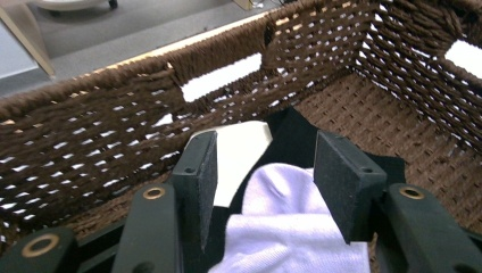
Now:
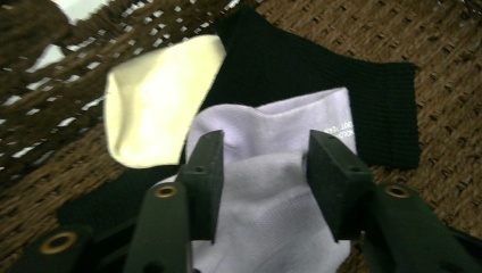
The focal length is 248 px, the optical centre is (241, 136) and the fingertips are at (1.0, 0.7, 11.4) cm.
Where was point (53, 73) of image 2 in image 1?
[163, 130]
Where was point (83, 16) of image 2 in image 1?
[192, 100]
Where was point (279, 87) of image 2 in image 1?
[310, 159]
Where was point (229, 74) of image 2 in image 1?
[276, 147]
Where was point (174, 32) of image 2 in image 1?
[235, 116]
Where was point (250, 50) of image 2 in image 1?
[291, 133]
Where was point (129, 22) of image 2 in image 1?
[214, 106]
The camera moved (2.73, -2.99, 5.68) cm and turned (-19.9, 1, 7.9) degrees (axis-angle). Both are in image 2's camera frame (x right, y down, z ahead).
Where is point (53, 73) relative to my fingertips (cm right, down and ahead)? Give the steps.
Same point in image 1: (163, 130)
Lens distortion: small
Without the rotation = (163, 130) rotated by (19.9, -1, -7.9) degrees = (147, 52)
Shift in x = 147 - 53 = 94 px
Pixels from centre = 147 - 241 = -94 px
Depth = (focal length * move right - pixels from centre * move ahead) / shift = (248 * 2.73 - (-94) * 5.68) / 94 = (677.04 - (-533.92)) / 94 = 1210.96 / 94 = 12.9 cm
Right of the camera = (x - centre x) * depth / focal length = (53 - 241) * 12.9 / 248 = -9.8 cm
Down from the camera = (y - centre y) * depth / focal length = (73 - 136) * 12.9 / 248 = -3.3 cm
From the fingertips = (right, down, depth) - fingertips = (-9.8, -3.3, 12.9) - (1.0, 0.7, 11.4) = (-10.8, -4.0, 1.5) cm
If I closed now, would that point be between the fingertips? no
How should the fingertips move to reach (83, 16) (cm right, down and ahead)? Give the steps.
Same point in image 1: (192, 100)
Lens distortion: small
Without the rotation = (192, 100) rotated by (19.9, -1, -7.9) degrees = (170, 12)
Shift in x = 170 - 83 = 87 px
Pixels from centre = 170 - 241 = -71 px
Depth = (focal length * move right - pixels from centre * move ahead) / shift = (248 * 2.73 - (-71) * 5.68) / 87 = (677.04 - (-403.28)) / 87 = 1080.32 / 87 = 12.4 cm
Right of the camera = (x - centre x) * depth / focal length = (83 - 241) * 12.4 / 248 = -7.9 cm
Down from the camera = (y - centre y) * depth / focal length = (16 - 136) * 12.4 / 248 = -6.0 cm
From the fingertips = (right, down, depth) - fingertips = (-7.9, -6.0, 12.4) - (1.0, 0.7, 11.4) = (-8.9, -6.7, 1.0) cm
If I closed now, would that point be between the fingertips? no
